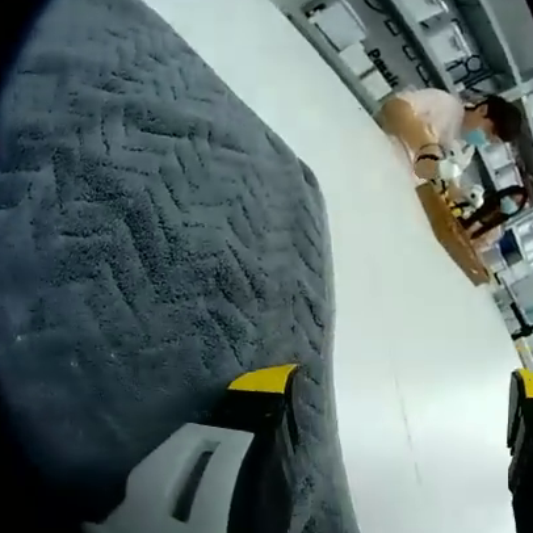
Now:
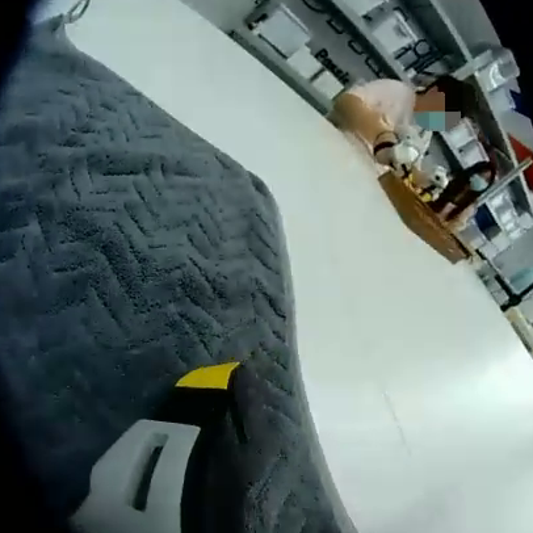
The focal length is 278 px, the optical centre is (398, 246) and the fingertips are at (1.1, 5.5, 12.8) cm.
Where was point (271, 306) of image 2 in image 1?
[310, 313]
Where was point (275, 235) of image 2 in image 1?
[320, 233]
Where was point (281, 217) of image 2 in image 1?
[327, 214]
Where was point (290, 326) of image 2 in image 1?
[328, 336]
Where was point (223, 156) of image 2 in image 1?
[275, 138]
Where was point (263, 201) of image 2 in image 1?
[311, 193]
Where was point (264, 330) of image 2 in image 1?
[301, 339]
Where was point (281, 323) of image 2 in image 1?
[319, 333]
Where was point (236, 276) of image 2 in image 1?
[279, 275]
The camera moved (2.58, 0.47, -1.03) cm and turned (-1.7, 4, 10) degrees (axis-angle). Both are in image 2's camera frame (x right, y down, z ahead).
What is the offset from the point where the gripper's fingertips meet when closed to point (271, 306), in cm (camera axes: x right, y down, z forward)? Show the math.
Same point in image 1: (310, 313)
Lens distortion: too large to triangulate
Depth by eye ~ 15.6 cm
Right of the camera ~ -7.8 cm
Down from the camera ~ 3.7 cm
From the fingertips = (right, down, depth) - fingertips = (-7.8, 3.7, 15.6) - (1.1, 5.5, 12.8) = (-8.9, -1.8, 2.8) cm
Would the fingertips close on that exact spot? no
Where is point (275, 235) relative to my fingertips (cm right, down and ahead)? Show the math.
Same point in image 1: (320, 233)
Lens distortion: too large to triangulate
Depth by eye ~ 20.7 cm
Right of the camera ~ -9.9 cm
Down from the camera ~ -0.9 cm
From the fingertips = (right, down, depth) - fingertips = (-9.9, -0.9, 20.7) - (1.1, 5.5, 12.8) = (-11.0, -6.4, 7.9) cm
Would the fingertips close on that exact spot? no
